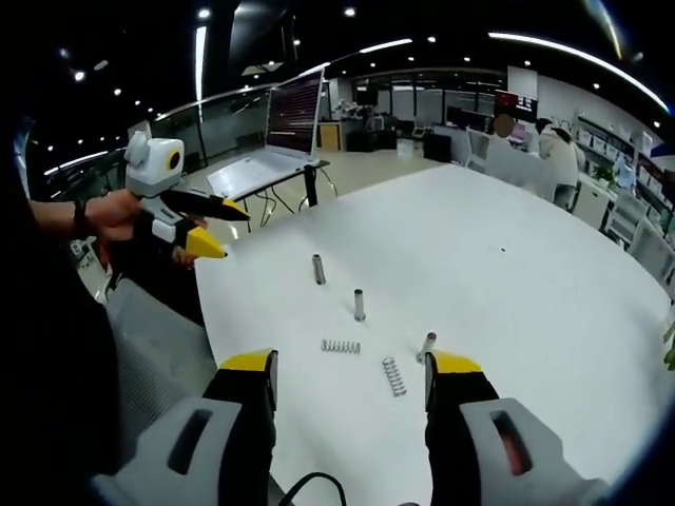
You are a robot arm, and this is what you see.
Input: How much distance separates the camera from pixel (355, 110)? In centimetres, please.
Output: 444.0
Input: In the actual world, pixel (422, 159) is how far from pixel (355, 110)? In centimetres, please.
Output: 205.3
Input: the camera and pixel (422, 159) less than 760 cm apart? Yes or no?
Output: Yes
